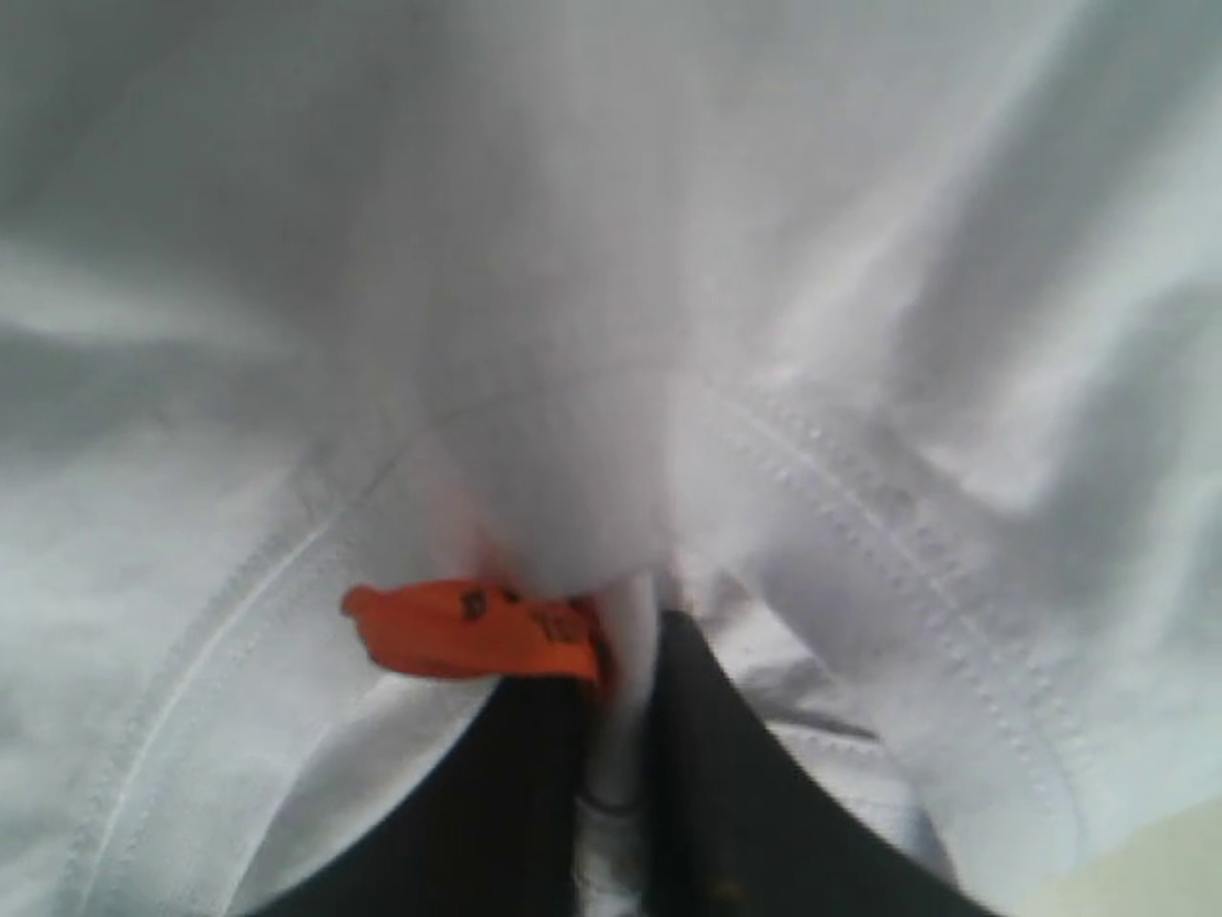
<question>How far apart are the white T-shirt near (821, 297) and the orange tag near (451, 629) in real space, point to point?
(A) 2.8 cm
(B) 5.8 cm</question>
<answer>(B) 5.8 cm</answer>
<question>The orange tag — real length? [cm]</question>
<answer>2.9 cm</answer>
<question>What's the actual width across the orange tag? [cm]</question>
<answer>1.1 cm</answer>
